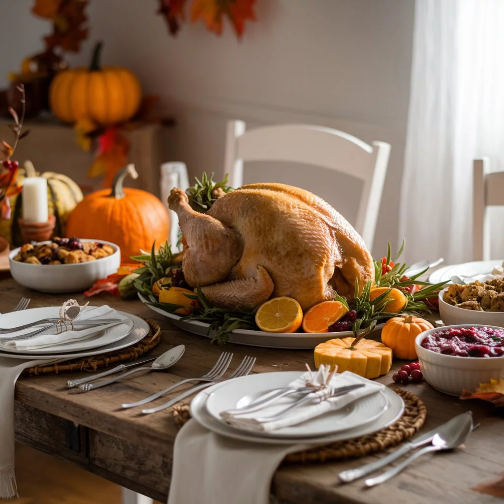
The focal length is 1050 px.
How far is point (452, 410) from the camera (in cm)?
153.9
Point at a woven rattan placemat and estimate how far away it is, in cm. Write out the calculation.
Pixel: (358, 443)
Endpoints: (181, 425), (425, 421)
Apparent size = √((425 - 181)² + (425 - 421)²) = 244 px
Actual size ≈ 32.9 cm
Depth = focal length × actual size / apparent size = 1050 × 32.9 / 244 = 141.6 cm
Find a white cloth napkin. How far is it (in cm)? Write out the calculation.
Pixel: (305, 409)
Endpoints: (227, 423), (381, 383)
Apparent size = √((381 - 227)² + (423 - 383)²) = 159 px
Actual size ≈ 21.8 cm
Depth = focal length × actual size / apparent size = 1050 × 21.8 / 159 = 144.0 cm
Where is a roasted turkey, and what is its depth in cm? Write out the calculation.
Pixel: (270, 247)
Endpoints: (184, 236), (372, 260)
Apparent size = √((372 - 184)² + (260 - 236)²) = 190 px
Actual size ≈ 33.3 cm
Depth = focal length × actual size / apparent size = 1050 × 33.3 / 190 = 184.0 cm
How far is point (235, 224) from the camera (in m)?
1.873
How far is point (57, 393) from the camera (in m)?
1.605
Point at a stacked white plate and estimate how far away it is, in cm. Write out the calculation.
Pixel: (300, 433)
Endpoints: (190, 405), (397, 418)
Apparent size = √((397 - 190)² + (418 - 405)²) = 207 px
Actual size ≈ 28.8 cm
Depth = focal length × actual size / apparent size = 1050 × 28.8 / 207 = 146.1 cm
